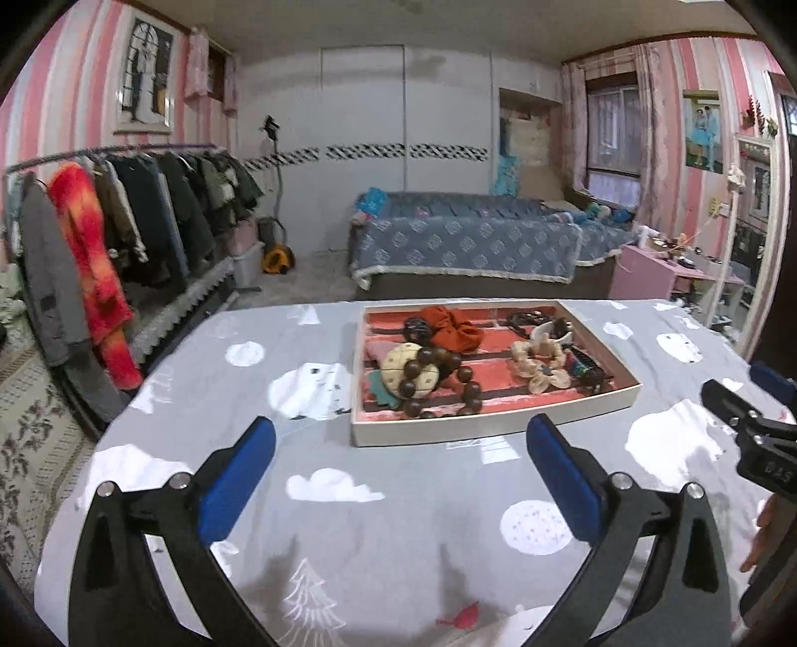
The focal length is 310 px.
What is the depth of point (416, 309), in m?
0.472
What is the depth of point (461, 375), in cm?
32.6
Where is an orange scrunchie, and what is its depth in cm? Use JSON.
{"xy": [455, 333], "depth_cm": 39.4}
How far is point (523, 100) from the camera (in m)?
2.866
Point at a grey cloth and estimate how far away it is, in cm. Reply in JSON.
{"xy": [402, 560], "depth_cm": 17.6}
